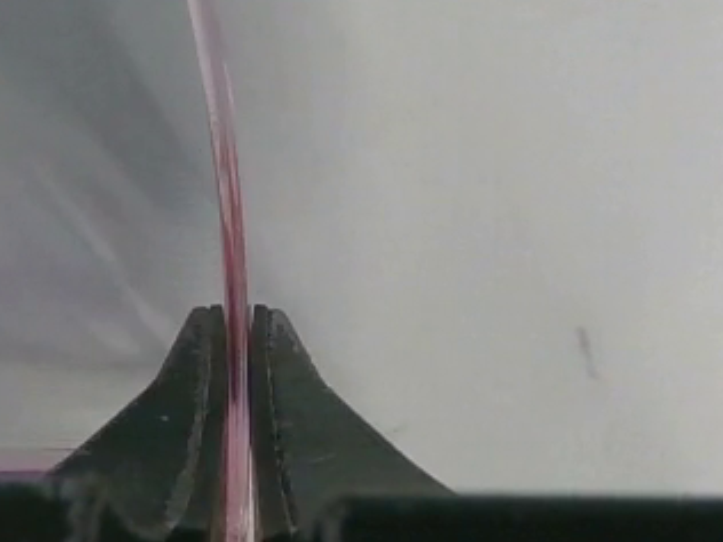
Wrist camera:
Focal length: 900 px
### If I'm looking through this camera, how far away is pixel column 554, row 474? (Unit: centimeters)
19.0

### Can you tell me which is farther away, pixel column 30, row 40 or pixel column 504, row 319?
pixel column 504, row 319

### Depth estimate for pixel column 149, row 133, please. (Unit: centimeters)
15.2

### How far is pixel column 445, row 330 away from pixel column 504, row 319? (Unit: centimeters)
1.1

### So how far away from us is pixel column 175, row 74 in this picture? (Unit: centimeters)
14.8

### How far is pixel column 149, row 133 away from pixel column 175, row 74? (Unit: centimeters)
1.2

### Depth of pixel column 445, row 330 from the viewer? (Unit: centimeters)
17.3

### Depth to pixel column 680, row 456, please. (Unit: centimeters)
18.9

